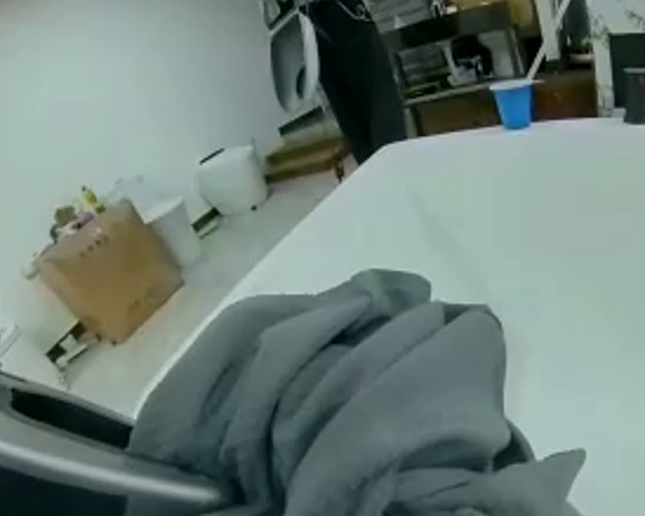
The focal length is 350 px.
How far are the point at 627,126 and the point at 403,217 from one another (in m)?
0.418

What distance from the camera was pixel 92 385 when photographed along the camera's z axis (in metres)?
1.677

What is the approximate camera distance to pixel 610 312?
0.550 meters

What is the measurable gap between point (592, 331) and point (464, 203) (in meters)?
0.359

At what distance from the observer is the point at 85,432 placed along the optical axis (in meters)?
0.118

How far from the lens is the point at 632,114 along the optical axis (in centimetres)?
45.1

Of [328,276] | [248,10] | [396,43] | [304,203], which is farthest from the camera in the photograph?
[248,10]

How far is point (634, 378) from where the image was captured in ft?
1.709

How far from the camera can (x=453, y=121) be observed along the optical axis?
255.3 cm

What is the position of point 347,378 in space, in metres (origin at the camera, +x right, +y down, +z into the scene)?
(0.007, 0.034, 0.097)

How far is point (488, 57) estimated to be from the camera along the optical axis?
8.249ft

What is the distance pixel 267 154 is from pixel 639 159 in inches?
144.58

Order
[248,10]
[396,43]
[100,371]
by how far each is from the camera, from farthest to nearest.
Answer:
[248,10]
[396,43]
[100,371]

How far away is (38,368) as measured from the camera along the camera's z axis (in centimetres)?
207.4

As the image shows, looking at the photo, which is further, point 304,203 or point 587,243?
point 304,203

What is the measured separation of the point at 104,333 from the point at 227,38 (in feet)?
10.218

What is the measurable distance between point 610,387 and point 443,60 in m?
2.630

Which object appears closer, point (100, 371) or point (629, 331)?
point (629, 331)

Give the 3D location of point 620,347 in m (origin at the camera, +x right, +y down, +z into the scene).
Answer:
(0.585, 0.150, 0.550)

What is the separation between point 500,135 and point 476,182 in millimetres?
94

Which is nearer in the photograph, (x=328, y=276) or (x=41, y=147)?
(x=328, y=276)

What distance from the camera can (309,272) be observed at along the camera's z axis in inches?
20.17

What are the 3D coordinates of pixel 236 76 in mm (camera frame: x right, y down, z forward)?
(-877, -1879, 3562)
